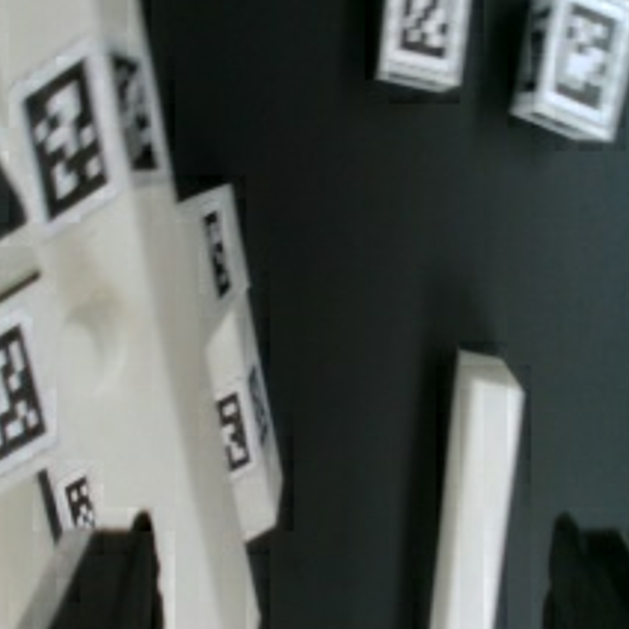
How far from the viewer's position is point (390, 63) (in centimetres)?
19.0

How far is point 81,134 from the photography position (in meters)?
0.13

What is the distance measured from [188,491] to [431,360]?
13.5 cm

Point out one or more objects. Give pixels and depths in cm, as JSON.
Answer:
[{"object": "chair", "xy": [134, 313], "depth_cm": 13.7}]

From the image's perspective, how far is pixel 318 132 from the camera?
225 mm

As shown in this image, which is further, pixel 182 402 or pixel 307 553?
pixel 307 553

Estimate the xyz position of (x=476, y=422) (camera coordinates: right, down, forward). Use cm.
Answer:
(7.1, 2.7, 20.5)

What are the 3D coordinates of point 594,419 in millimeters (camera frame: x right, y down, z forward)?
(139, 29, 232)

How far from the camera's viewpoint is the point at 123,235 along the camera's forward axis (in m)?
0.13

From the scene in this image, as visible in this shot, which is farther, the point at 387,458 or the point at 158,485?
the point at 387,458

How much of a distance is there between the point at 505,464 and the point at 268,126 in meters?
0.14

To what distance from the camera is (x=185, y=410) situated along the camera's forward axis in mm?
145

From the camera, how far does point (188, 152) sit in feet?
0.76

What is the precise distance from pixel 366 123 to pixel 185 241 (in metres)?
0.10

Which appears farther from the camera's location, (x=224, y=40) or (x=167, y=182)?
(x=224, y=40)

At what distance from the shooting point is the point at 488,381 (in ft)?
0.67

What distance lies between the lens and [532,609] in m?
0.25

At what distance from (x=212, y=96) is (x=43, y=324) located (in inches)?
4.37
